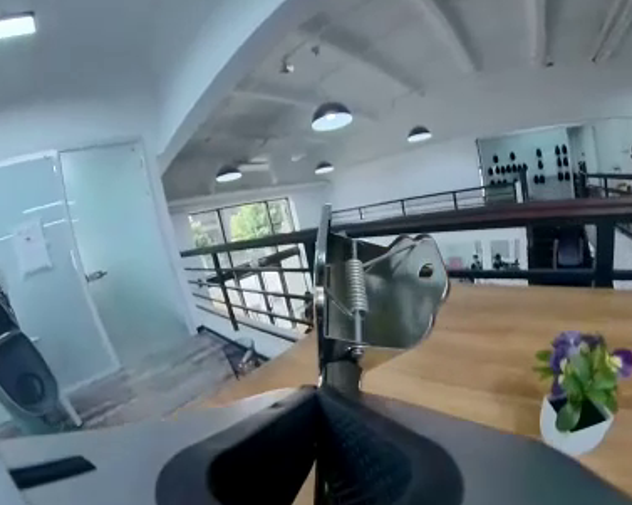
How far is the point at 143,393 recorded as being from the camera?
1940mm

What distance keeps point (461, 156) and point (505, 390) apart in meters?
6.889

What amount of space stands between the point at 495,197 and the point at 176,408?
25.059 ft

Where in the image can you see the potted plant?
[582,395]

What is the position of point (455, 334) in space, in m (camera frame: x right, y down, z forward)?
(0.316, 0.185, 0.518)

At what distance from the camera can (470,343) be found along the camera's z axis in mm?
470

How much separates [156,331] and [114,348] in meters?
0.535

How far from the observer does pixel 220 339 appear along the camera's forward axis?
9.092ft

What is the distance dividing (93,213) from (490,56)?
7.042 meters

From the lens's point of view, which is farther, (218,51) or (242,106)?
(242,106)

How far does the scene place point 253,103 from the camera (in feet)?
15.332

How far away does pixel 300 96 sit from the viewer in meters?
4.811

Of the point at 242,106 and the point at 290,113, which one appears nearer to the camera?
the point at 242,106

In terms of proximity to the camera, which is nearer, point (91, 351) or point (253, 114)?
point (91, 351)

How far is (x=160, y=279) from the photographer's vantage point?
9.062 ft

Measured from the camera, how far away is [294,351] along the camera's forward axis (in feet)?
1.995

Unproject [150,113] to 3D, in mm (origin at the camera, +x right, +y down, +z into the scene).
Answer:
(-1997, -1701, 2543)

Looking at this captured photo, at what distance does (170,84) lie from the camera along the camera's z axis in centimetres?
214.7
